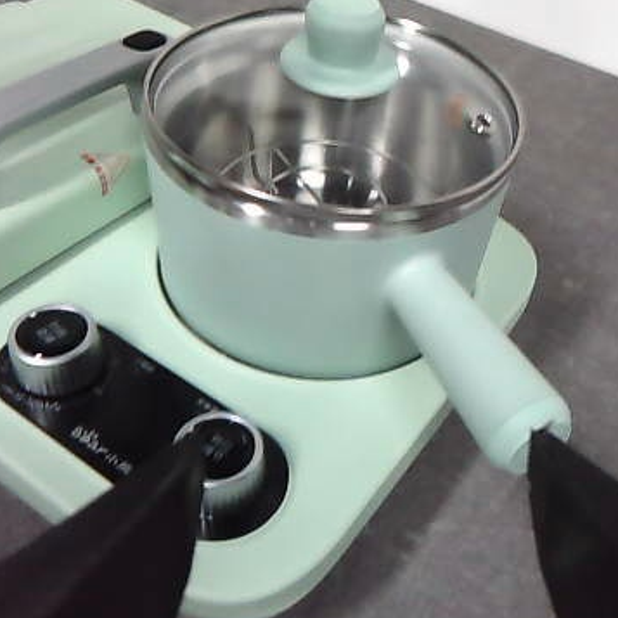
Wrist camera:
Prompt: If someone named the wrong side of the lid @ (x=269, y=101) for the knob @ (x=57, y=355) from the camera's view, which side would a correction say: left or right?
Response: Left

Prompt: To drag the knob toward the centre of the photo, which way should it be pulled, right or left?
Response: Right

Prompt: Which sideways direction, right or left, would bring the gripper nearer to the lid as the camera sees it?
Response: Left

